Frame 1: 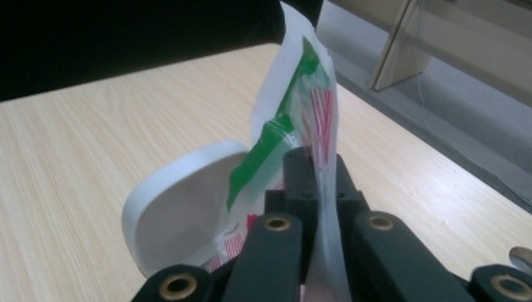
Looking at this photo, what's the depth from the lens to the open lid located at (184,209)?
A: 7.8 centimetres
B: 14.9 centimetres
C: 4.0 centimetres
B

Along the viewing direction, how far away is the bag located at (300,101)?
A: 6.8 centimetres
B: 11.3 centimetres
B

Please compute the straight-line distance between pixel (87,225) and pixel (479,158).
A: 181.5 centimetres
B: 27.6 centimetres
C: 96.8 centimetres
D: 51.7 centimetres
A

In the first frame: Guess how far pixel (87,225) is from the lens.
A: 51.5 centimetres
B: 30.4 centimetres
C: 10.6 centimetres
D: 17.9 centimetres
B

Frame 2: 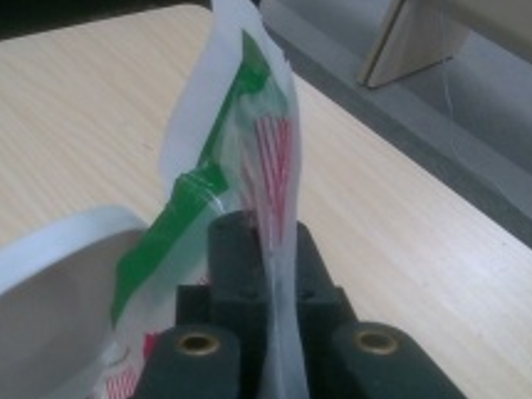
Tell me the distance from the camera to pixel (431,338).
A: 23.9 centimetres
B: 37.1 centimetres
B

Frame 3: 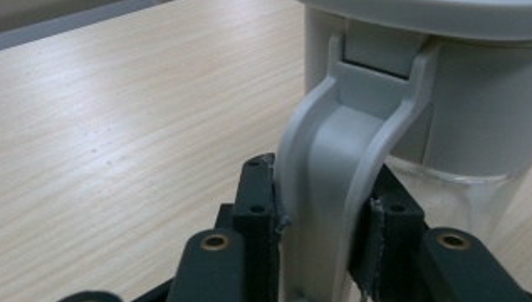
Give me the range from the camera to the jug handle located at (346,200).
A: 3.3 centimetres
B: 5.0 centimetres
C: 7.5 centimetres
C

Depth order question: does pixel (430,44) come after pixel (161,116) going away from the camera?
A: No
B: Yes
A

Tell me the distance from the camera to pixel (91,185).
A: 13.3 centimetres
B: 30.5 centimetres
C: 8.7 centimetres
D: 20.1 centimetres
D

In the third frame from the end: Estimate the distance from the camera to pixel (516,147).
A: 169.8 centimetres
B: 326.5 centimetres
A

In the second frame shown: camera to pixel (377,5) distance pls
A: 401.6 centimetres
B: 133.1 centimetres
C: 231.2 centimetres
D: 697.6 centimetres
C

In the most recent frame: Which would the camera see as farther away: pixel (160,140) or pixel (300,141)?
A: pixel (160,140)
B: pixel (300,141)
A

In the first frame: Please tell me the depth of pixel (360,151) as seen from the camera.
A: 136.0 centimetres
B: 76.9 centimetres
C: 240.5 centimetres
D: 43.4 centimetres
D

